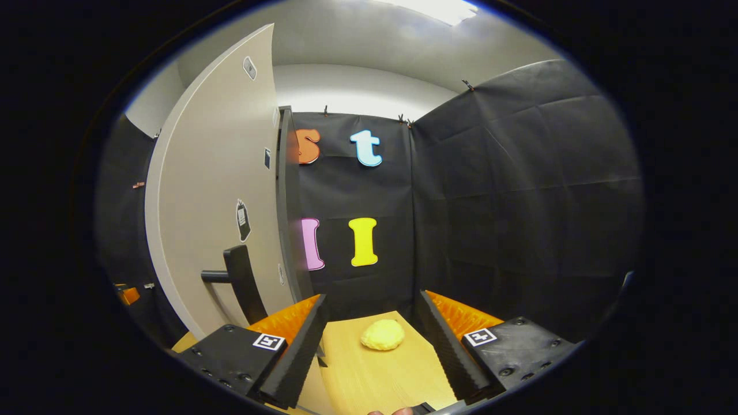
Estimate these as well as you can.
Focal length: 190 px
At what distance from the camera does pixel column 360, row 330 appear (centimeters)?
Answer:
70.6 cm
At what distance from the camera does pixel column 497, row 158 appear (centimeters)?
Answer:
57.2 cm
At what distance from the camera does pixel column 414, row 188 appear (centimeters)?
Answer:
115.6 cm
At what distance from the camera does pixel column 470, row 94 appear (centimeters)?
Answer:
60.2 cm
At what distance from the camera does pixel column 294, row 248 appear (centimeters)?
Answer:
42.5 cm
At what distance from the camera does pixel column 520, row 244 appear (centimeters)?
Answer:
49.5 cm
